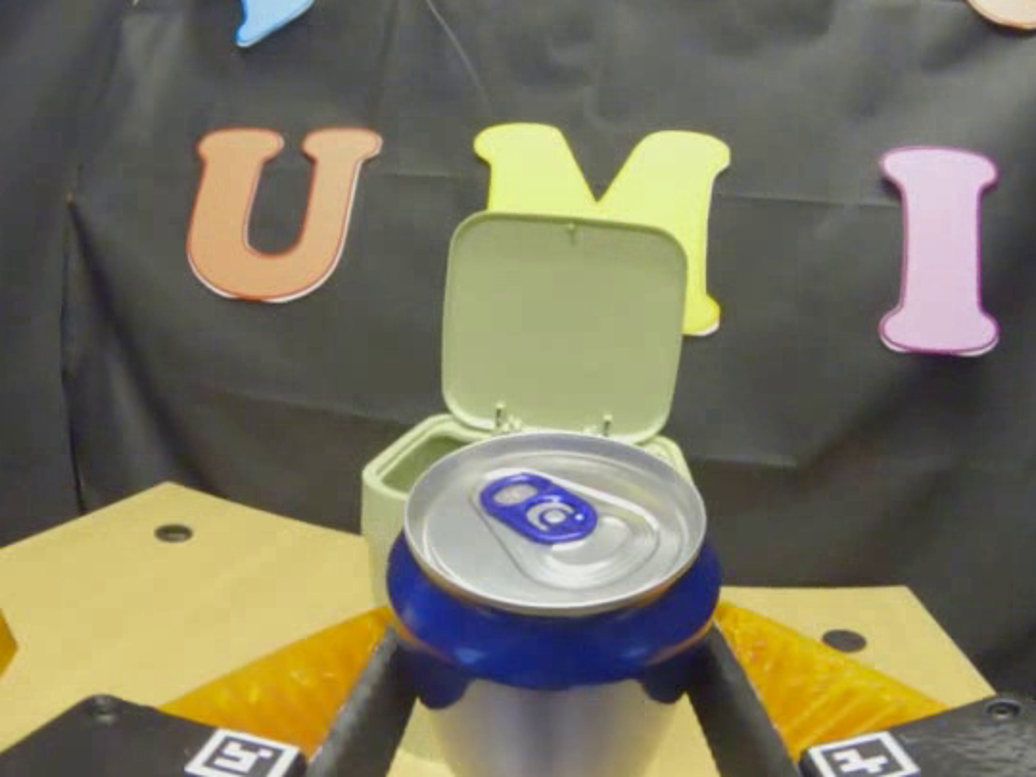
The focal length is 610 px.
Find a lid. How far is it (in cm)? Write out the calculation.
Position in the image: (565, 294)
Endpoints: (444, 317), (679, 335)
Apparent span = √((679 − 444)² + (335 − 317)²) = 236 px
Actual span ≈ 19.1 cm
Depth = focal length × actual span / apparent span = 610 × 19.1 / 236 = 49.4 cm
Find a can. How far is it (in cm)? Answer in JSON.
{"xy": [557, 572], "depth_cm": 9.5}
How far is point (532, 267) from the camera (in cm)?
48.6
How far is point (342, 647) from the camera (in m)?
0.11
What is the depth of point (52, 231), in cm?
74.3
